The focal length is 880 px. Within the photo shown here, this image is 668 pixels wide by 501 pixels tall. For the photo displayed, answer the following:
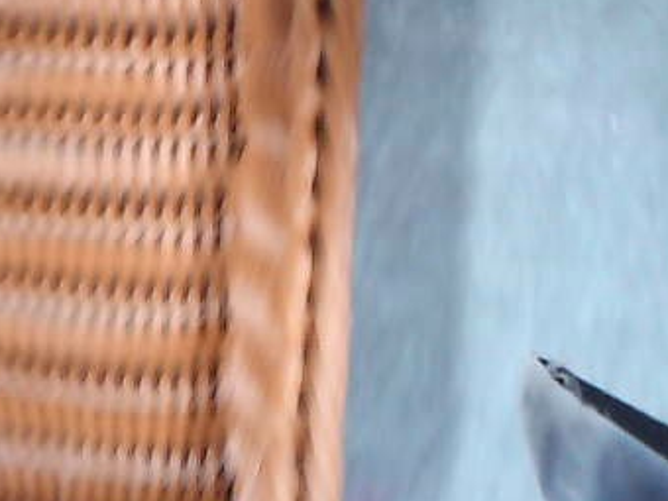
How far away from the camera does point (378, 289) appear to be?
0.777ft

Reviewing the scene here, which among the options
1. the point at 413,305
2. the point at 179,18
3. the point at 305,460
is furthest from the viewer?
the point at 413,305

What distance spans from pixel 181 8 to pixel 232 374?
0.10 metres

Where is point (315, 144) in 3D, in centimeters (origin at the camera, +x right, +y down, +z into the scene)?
(-0.4, -2.0, 17.0)

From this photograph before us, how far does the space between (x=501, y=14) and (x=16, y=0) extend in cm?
12.2

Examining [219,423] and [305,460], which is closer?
[305,460]

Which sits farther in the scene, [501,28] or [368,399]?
[368,399]

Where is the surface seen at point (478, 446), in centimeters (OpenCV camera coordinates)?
(3.7, 5.2, 24.3)

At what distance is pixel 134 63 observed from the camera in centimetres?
21.9

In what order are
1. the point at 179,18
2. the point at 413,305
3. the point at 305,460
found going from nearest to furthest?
the point at 305,460
the point at 179,18
the point at 413,305

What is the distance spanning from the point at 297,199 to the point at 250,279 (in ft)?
0.19

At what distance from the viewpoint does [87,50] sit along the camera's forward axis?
21.9 cm

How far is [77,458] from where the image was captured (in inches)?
9.56

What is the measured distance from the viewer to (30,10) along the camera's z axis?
0.22m

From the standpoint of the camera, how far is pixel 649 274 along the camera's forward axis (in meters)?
0.23

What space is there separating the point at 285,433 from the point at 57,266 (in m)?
0.09

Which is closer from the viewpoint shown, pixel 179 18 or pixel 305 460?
pixel 305 460

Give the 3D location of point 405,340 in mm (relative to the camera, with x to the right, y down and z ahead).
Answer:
(19, 24, 239)

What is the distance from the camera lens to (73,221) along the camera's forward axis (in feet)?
0.75

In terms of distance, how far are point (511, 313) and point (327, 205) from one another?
0.08 metres

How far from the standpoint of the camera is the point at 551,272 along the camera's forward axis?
0.23 meters

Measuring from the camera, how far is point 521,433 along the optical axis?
9.47 inches

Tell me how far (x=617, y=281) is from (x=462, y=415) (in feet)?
0.17
